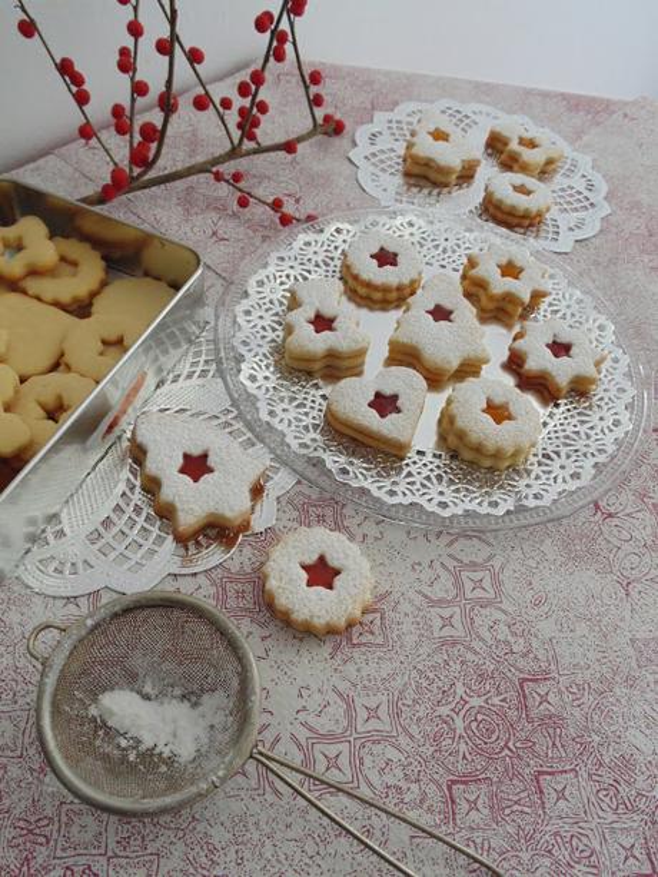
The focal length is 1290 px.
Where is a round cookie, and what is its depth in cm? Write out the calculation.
Location: (318, 581)
Edges: (272, 550), (362, 613)
Size in pixels = √((362 − 272)² + (613 − 550)²) = 110 px
True size ≈ 4.8 cm
Distance from the camera = focal length × true size / size in pixels = 1290 × 4.8 / 110 = 56.3 cm
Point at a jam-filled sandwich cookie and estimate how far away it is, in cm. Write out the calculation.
Location: (196, 475)
Edges: (136, 421), (249, 524)
Size in pixels = √((249 − 136)² + (524 − 421)²) = 153 px
True size ≈ 7.0 cm
Distance from the camera = focal length × true size / size in pixels = 1290 × 7.0 / 153 = 59.0 cm
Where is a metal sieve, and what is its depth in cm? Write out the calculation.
Location: (182, 668)
Edges: (27, 643), (495, 870)
Size in pixels = √((495 − 27)² + (870 − 643)²) = 520 px
True size ≈ 20.8 cm
Distance from the camera = focal length × true size / size in pixels = 1290 × 20.8 / 520 = 51.6 cm
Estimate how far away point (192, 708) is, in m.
0.519
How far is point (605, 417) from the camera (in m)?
0.655
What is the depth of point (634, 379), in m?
0.679
